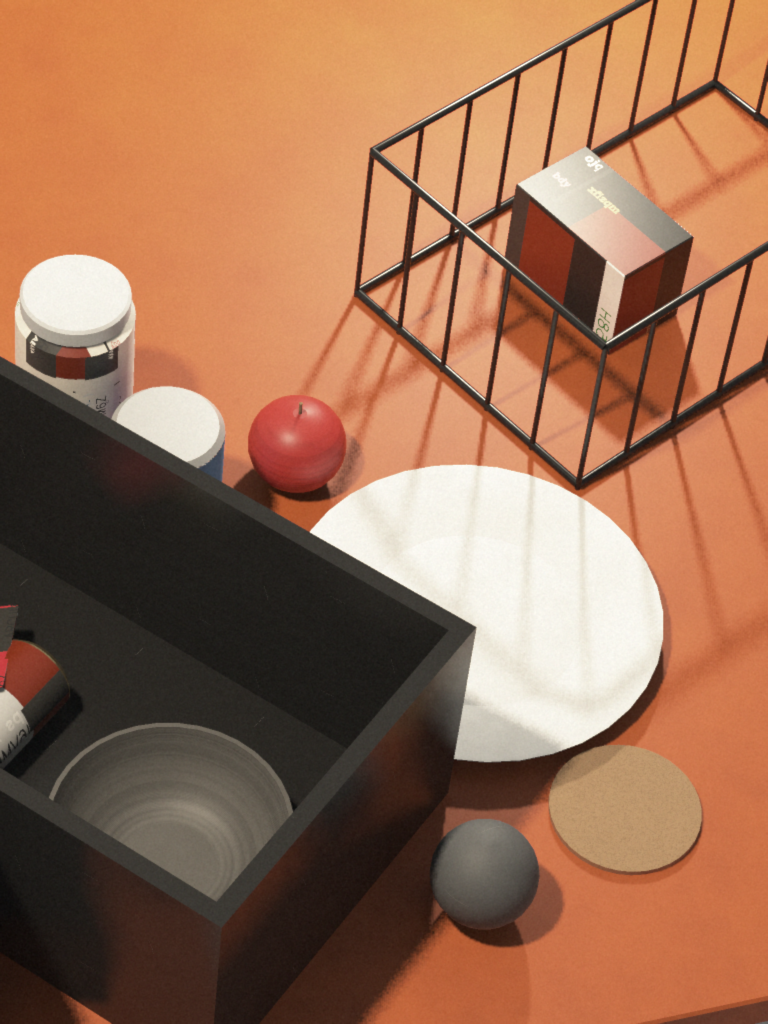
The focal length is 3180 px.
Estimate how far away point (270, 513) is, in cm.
192.2
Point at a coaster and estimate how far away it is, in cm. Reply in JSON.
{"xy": [624, 809], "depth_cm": 200.7}
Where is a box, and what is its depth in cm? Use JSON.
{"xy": [597, 244], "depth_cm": 222.2}
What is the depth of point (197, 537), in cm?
196.6
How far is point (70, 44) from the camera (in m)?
2.43
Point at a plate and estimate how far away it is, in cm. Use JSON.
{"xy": [522, 596], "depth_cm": 211.1}
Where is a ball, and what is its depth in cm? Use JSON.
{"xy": [484, 874], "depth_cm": 189.8}
